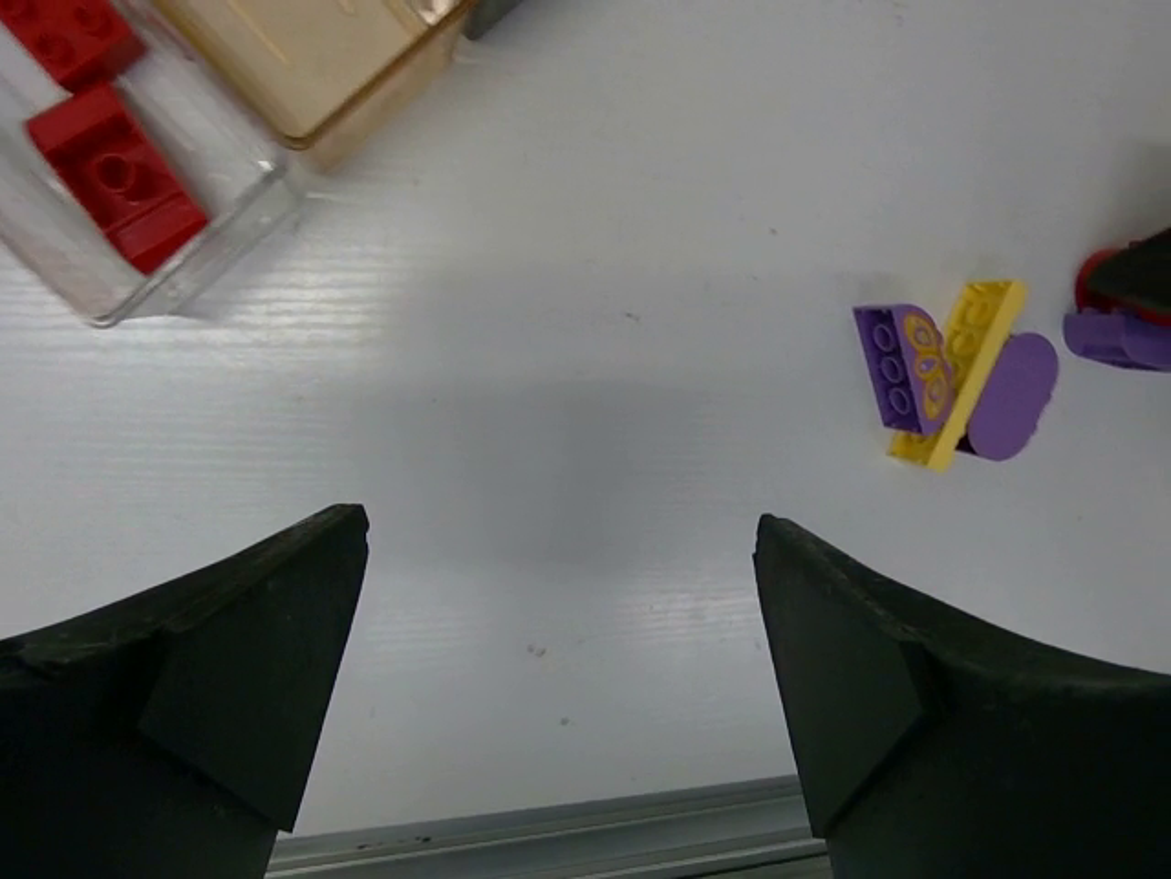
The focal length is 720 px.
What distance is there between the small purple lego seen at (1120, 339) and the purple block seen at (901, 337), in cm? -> I'd say 12.4 centimeters.
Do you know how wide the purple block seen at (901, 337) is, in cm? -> Just about 3.3 centimeters.
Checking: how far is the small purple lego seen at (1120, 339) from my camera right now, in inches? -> Roughly 13.6 inches.
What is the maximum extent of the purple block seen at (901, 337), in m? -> 0.062 meters or so.
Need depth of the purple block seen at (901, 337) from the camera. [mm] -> Around 318 millimeters.
